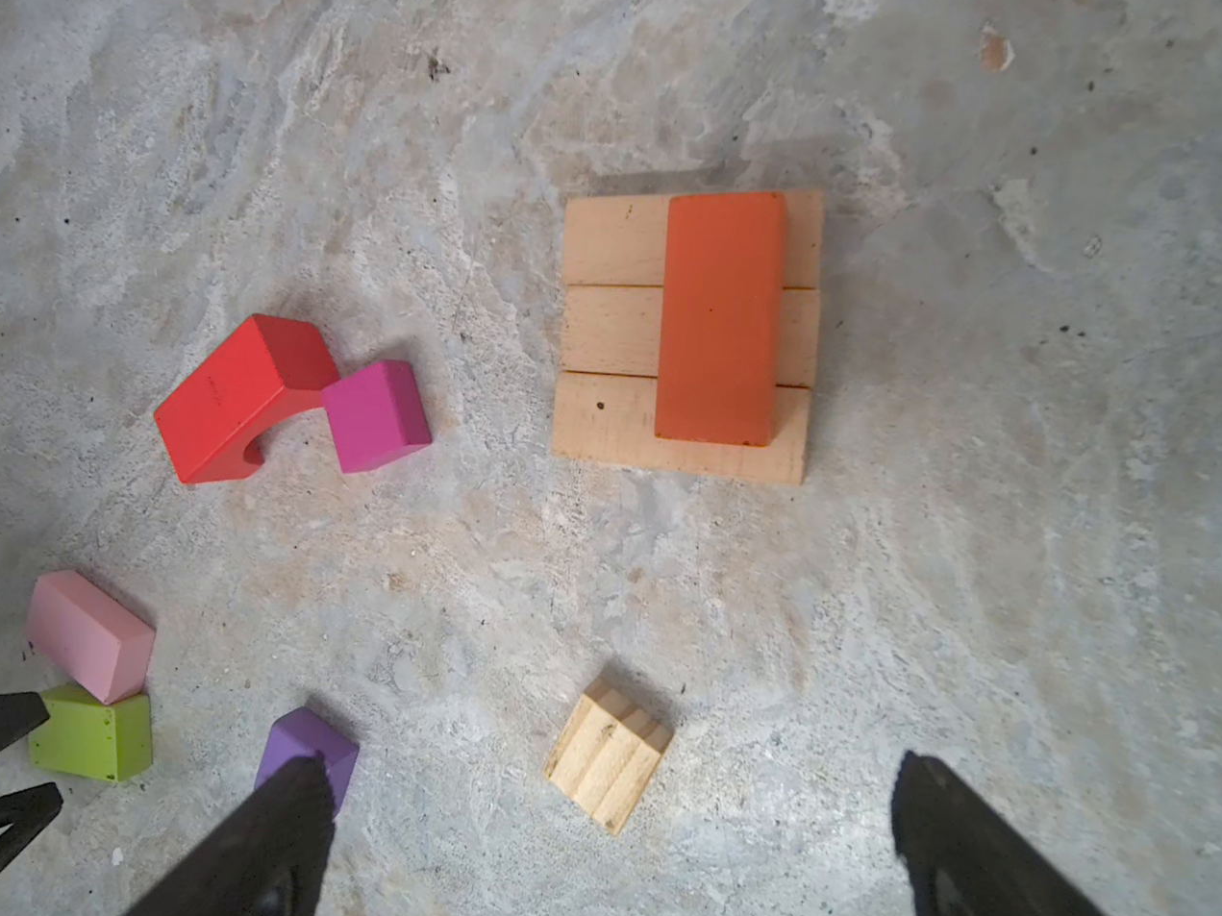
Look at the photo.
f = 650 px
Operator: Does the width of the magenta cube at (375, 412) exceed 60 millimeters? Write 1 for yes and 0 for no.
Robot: 0
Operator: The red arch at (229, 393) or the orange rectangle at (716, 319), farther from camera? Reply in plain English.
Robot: The red arch is the farther one.
